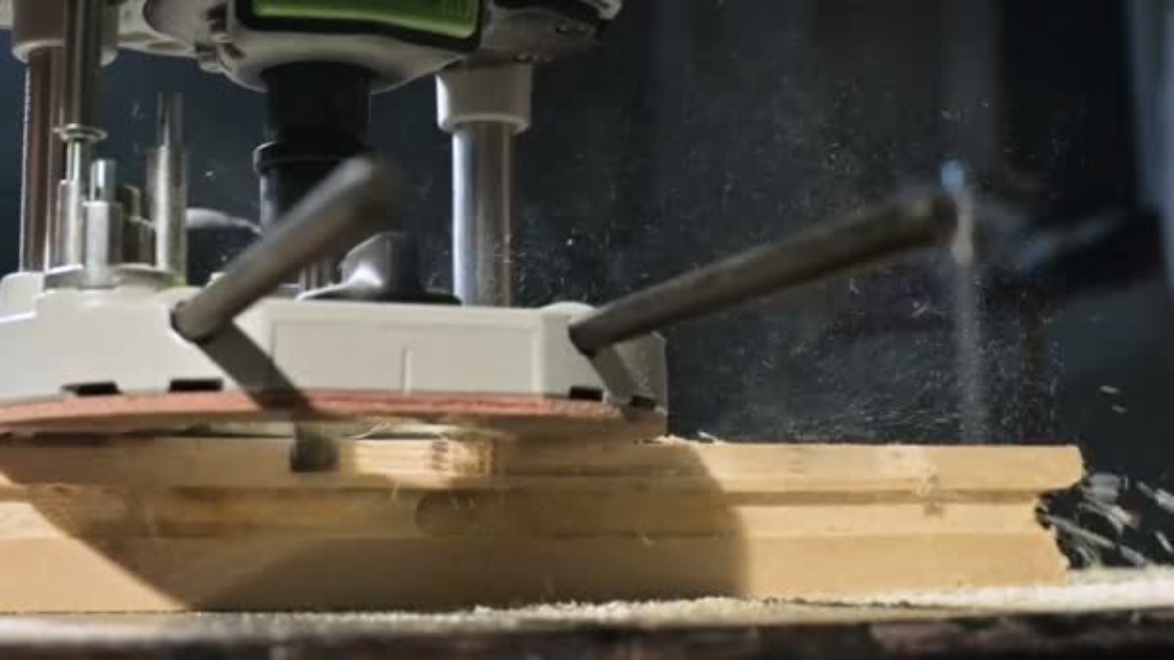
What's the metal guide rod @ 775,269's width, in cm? Approximately 1.1 centimetres.
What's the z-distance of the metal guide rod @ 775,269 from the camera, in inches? 23.1 inches from the camera.
